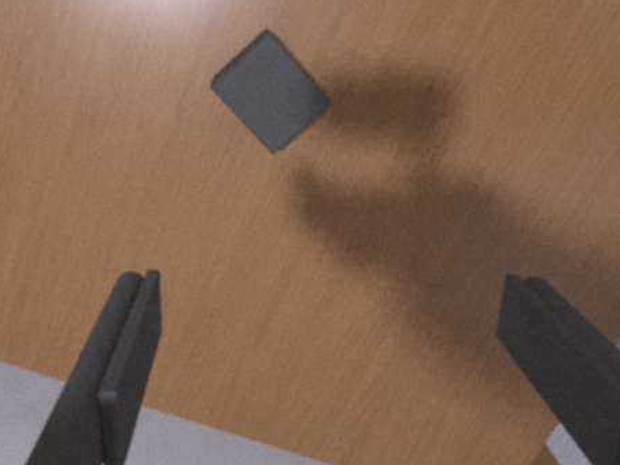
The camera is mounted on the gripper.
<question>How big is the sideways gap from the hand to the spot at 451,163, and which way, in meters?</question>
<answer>Just about 0.129 meters right.</answer>
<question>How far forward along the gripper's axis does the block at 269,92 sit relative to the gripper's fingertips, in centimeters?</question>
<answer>23.1 centimeters forward.</answer>
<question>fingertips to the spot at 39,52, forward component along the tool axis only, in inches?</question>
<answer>10.7 inches.</answer>
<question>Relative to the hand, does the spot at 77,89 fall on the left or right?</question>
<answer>I'm going with left.</answer>
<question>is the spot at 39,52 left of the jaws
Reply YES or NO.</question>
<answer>YES</answer>
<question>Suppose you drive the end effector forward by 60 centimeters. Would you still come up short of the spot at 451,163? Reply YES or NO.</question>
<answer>NO</answer>
